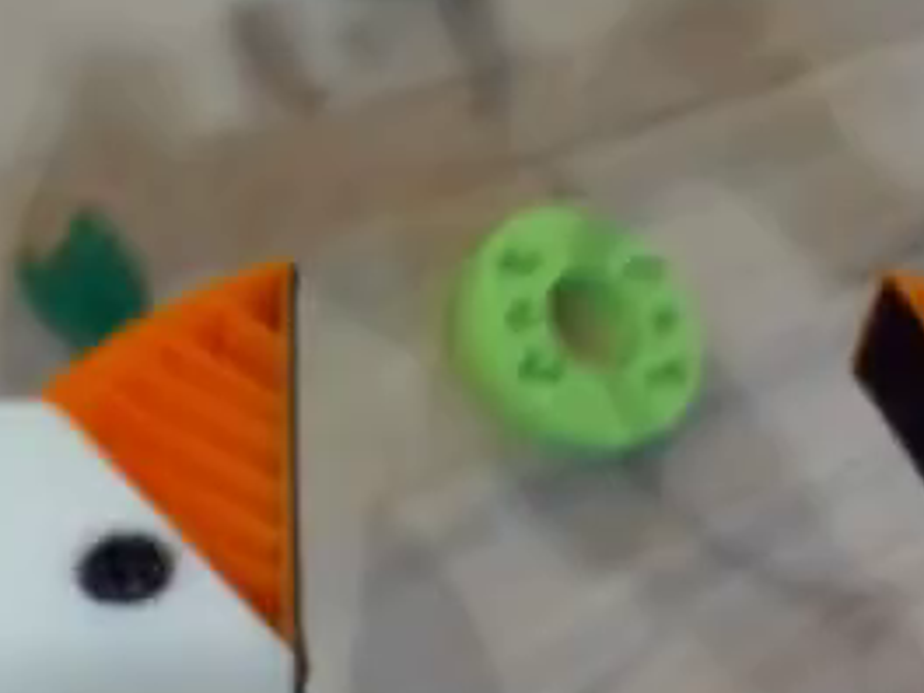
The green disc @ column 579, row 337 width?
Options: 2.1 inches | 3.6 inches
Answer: 3.6 inches
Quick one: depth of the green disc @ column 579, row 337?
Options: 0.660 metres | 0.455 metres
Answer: 0.455 metres
